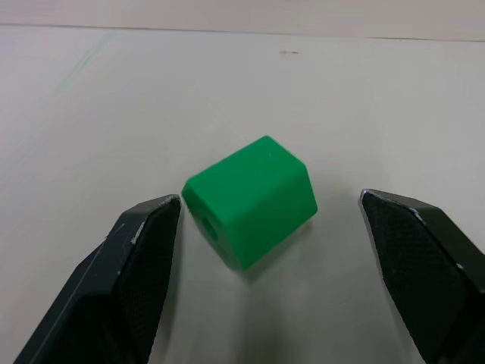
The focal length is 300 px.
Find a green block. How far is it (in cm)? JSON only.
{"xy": [253, 199], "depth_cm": 8.0}
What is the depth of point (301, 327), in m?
0.08
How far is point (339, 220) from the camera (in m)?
0.10
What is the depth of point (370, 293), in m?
0.09
